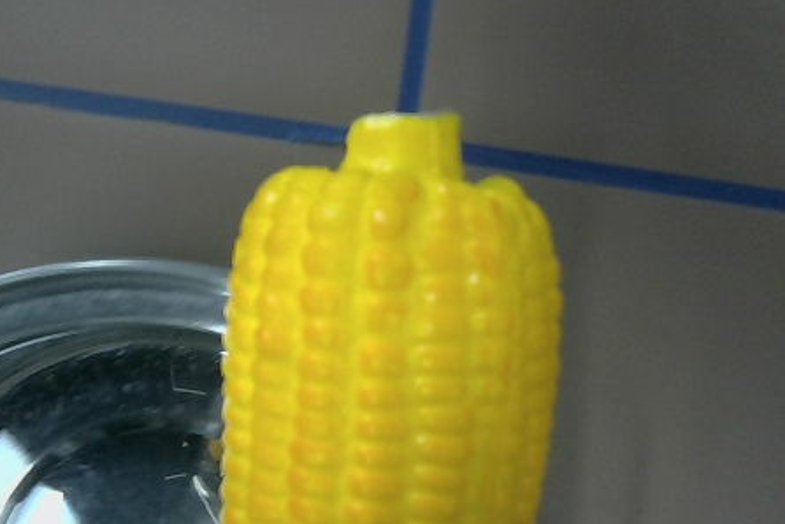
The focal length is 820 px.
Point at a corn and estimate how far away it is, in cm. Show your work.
Position in the image: (394, 447)
Edge pixels: (225, 417), (552, 425)
Size in pixels = sqrt((552 - 225)^2 + (425 - 417)^2) = 327 px
Real size: about 5.1 cm
Depth = focal length * real size / size in pixels = 820 * 5.1 / 327 = 12.8 cm
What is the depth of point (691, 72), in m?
0.374
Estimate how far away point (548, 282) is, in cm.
12.5
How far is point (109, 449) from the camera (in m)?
0.323
